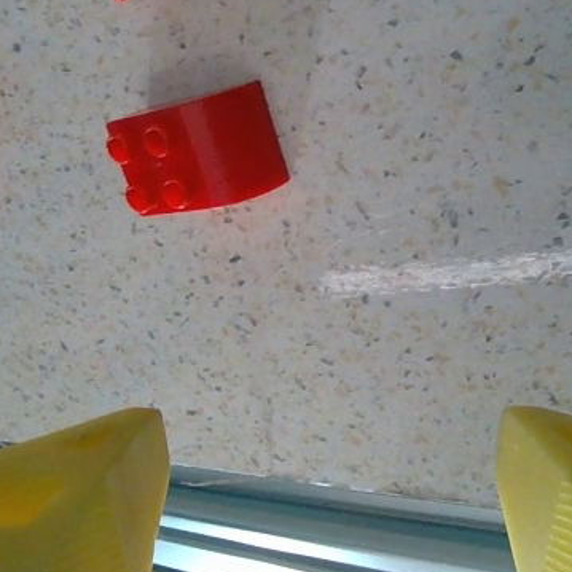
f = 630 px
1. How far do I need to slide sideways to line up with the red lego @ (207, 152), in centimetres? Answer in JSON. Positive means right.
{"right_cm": -3.4}
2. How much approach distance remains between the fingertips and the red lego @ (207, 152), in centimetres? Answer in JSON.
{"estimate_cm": 9.7}
